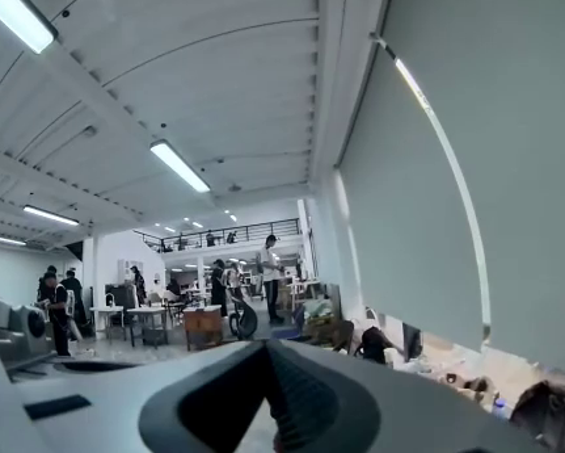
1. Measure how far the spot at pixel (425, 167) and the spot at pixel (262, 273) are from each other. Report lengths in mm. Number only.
3180
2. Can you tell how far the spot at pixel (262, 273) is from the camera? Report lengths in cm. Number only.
364.0
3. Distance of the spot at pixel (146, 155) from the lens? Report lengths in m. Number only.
2.039
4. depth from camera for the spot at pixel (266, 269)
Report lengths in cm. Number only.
363.4
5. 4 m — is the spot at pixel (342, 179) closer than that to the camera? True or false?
true
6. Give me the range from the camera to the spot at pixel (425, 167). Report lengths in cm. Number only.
92.3
